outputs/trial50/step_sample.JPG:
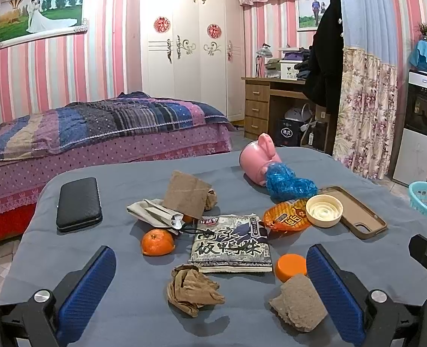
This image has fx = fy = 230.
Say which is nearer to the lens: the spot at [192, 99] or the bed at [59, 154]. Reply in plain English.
The spot at [192, 99] and the bed at [59, 154] differ in depth, and the closer of them is the bed at [59, 154].
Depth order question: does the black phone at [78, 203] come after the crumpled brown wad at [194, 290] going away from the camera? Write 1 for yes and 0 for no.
1
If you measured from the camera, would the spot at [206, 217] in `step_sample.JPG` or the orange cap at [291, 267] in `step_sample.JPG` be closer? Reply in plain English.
Between the spot at [206, 217] in `step_sample.JPG` and the orange cap at [291, 267] in `step_sample.JPG`, the lens is nearest to the orange cap at [291, 267] in `step_sample.JPG`.
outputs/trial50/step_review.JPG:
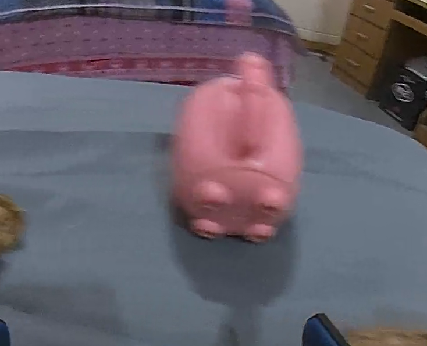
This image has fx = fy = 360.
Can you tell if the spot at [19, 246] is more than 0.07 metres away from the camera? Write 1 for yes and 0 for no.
1
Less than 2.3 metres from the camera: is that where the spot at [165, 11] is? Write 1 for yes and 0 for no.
1
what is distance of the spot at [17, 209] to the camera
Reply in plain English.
Along the camera's viewing axis, the spot at [17, 209] is 0.172 metres out.
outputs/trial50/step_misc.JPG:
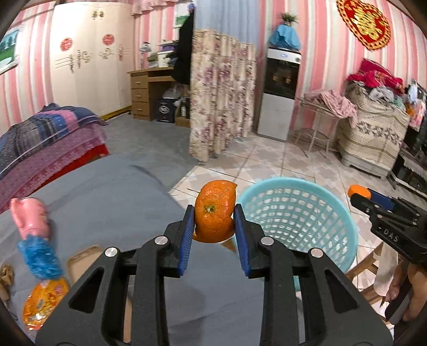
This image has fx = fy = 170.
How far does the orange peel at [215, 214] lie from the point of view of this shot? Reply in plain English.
The distance from the camera to the orange peel at [215, 214] comes out to 0.102 metres.
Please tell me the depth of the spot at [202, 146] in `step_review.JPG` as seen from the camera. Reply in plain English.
As far as I can tell, the spot at [202, 146] in `step_review.JPG` is 0.181 metres from the camera.
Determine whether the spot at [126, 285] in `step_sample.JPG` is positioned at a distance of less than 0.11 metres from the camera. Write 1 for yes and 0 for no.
0
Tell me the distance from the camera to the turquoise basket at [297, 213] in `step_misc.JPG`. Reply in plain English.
The turquoise basket at [297, 213] in `step_misc.JPG` sits 0.373 metres from the camera.
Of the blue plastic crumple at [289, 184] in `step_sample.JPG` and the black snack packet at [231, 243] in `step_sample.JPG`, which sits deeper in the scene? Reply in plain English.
Between the blue plastic crumple at [289, 184] in `step_sample.JPG` and the black snack packet at [231, 243] in `step_sample.JPG`, the one lying at greater depth is the blue plastic crumple.
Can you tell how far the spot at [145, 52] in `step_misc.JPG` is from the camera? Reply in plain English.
The spot at [145, 52] in `step_misc.JPG` lies at roughly 1.766 metres from the camera.
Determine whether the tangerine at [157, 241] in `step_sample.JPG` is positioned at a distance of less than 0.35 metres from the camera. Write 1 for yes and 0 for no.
1
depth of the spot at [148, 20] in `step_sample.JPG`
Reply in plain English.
The camera sees the spot at [148, 20] in `step_sample.JPG` at a depth of 2.187 metres.
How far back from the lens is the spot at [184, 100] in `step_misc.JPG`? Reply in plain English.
Seen from the camera, the spot at [184, 100] in `step_misc.JPG` lies at a depth of 1.846 metres.
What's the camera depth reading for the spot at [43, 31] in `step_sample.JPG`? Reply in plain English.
The range from the camera to the spot at [43, 31] in `step_sample.JPG` is 1.889 metres.
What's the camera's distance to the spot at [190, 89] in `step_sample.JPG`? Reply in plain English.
The distance between the lens and the spot at [190, 89] in `step_sample.JPG` is 2.801 metres.
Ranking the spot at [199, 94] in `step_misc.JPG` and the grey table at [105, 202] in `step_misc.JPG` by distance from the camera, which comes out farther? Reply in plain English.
Depth comparison of the spot at [199, 94] in `step_misc.JPG` and the grey table at [105, 202] in `step_misc.JPG`: the farther is the spot at [199, 94] in `step_misc.JPG`.
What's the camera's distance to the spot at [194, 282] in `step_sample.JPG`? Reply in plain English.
The distance from the camera to the spot at [194, 282] in `step_sample.JPG` comes out to 0.199 metres.
